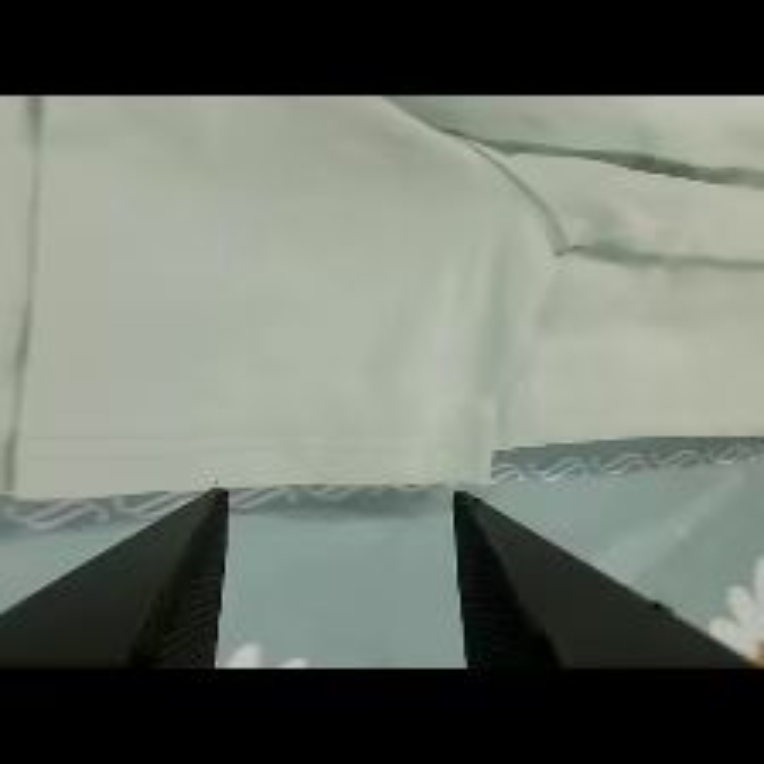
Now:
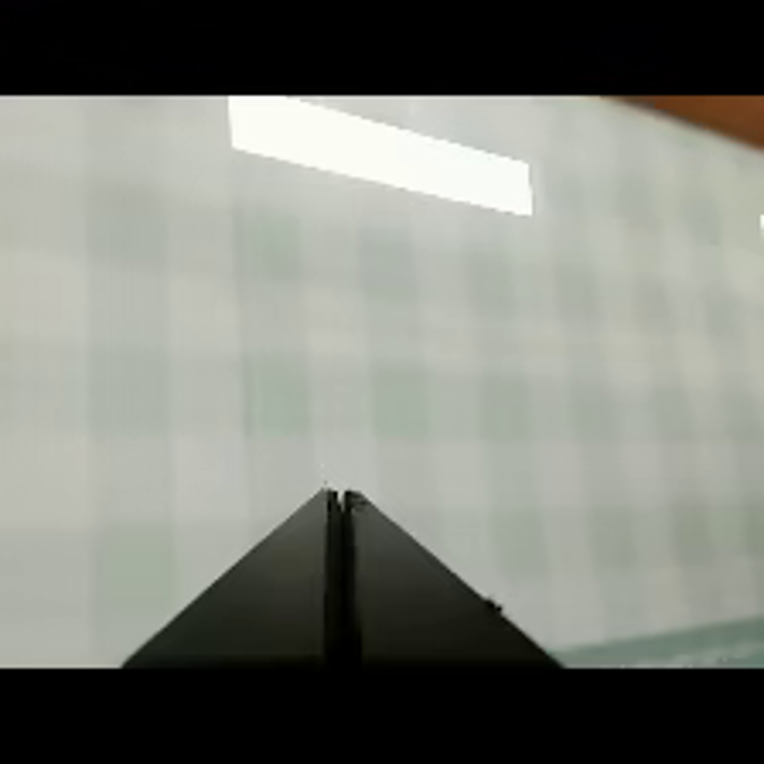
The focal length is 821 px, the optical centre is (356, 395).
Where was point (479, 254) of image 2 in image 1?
out of view
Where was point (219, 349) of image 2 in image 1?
out of view
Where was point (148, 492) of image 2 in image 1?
[269, 191]
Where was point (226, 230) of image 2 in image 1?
out of view
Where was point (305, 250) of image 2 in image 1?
out of view
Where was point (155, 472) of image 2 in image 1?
[279, 164]
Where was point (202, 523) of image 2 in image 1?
[335, 237]
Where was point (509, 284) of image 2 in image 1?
out of view
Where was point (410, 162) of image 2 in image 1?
out of view
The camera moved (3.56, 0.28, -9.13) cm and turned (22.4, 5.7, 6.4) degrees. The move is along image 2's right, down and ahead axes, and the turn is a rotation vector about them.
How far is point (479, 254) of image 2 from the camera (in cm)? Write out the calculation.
In image 1: out of view, so can't triangulate
Depth: about 51.8 cm
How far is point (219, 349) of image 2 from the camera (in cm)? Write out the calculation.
In image 1: out of view, so can't triangulate
Depth: about 41.6 cm
